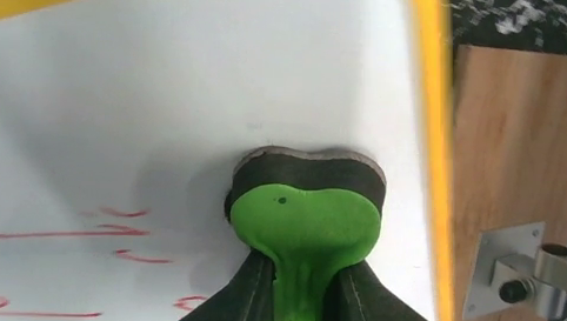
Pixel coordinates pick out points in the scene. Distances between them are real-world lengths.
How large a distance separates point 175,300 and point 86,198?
0.06 meters

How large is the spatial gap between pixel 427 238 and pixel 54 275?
11.7 centimetres

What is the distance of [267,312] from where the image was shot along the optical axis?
0.343 ft

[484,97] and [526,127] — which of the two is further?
[526,127]

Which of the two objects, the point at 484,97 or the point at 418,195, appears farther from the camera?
the point at 484,97

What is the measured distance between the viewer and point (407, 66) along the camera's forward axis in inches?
4.18

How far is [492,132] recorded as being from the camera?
1.476 ft

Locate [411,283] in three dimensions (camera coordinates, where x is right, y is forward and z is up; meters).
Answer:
(0.043, 0.166, -0.041)

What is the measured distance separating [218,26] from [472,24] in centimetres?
37.2

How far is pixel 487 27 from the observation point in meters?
0.43

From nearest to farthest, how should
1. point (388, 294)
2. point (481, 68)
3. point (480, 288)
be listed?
point (388, 294) → point (481, 68) → point (480, 288)

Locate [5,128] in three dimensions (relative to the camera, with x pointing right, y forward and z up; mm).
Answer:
(-63, 119, 7)

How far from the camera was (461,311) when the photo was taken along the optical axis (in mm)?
505

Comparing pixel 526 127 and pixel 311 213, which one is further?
pixel 526 127

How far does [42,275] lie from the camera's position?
16.2 cm

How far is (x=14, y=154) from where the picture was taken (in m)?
0.12

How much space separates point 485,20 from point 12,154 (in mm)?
400

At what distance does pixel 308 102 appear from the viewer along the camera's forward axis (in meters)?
0.11

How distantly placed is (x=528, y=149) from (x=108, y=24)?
18.43 inches

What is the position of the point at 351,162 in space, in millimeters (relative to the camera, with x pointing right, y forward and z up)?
(16, 119, -1)

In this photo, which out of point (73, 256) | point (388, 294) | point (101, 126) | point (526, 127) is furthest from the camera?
point (526, 127)

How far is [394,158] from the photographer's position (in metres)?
0.12

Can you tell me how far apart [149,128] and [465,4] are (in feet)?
1.19
